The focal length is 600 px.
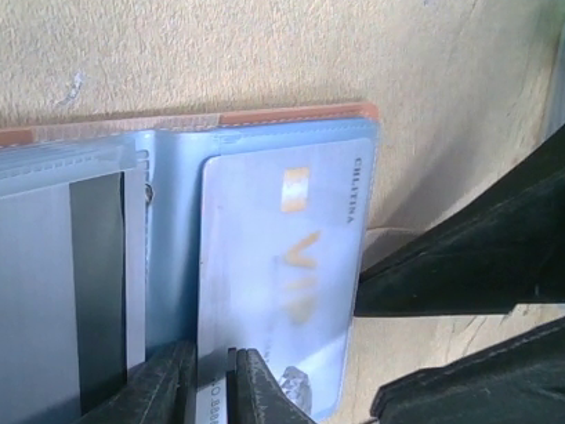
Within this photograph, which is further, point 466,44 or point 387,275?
point 466,44

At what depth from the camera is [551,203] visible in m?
0.171

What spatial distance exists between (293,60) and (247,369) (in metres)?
0.079

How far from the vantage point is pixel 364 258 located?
0.201 metres

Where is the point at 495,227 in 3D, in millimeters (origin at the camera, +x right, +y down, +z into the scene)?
(60, 5, 174)

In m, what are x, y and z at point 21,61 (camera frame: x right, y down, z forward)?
(-0.047, -0.027, 0.105)

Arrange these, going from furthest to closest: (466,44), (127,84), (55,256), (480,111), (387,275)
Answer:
(480,111) > (466,44) > (387,275) > (127,84) > (55,256)

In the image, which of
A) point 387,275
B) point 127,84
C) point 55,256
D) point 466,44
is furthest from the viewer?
point 466,44

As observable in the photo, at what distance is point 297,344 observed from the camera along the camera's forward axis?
0.166 metres

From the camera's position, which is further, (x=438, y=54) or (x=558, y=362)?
(x=438, y=54)

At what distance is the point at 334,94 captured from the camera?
0.169 m

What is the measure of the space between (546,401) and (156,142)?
112mm

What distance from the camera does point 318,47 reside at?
160 mm

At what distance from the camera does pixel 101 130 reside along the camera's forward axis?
120 mm

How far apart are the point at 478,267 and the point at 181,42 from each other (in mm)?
111

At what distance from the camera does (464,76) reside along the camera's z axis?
215mm

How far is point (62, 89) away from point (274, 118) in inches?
2.26

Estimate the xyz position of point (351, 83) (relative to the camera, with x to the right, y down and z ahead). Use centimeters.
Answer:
(1.9, -3.6, 17.3)

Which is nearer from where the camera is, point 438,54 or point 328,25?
point 328,25

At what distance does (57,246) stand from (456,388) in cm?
10.0

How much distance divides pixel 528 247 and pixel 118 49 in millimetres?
129

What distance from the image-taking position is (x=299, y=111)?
15.9 centimetres

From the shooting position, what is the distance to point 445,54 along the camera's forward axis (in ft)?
0.666
